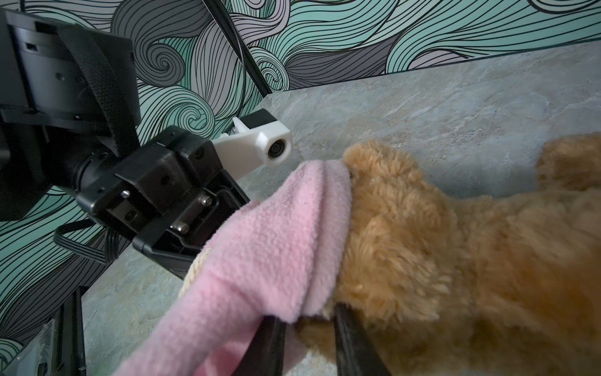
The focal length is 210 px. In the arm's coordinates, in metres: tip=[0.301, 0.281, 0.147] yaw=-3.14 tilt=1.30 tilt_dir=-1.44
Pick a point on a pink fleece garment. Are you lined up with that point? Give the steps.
Pink fleece garment: pixel (272, 264)
Where the gripper would land if lowered straight down: (376, 361)
Error right in the picture ≈ 0.004 m
Error up in the picture ≈ 0.002 m
Picture right, in the arm's axes = (cos(yaw), sin(yaw)) = (cos(-3.14), sin(-3.14)) = (-1.000, -0.002)
Picture up, in the arm's axes = (-sin(yaw), cos(yaw)) = (0.002, -1.000)
Move = error right × picture right + error up × picture up = 0.004 × (-1.000, -0.002) + 0.002 × (0.002, -1.000) = (-0.004, -0.002) m
Goal = tip + move = (0.301, 0.281) + (-0.004, -0.002) = (0.297, 0.279) m
Distance to move = √((-0.004)² + (-0.002)²) = 0.004 m
Lined up (within 0.02 m)? 0.004 < 0.02, so yes
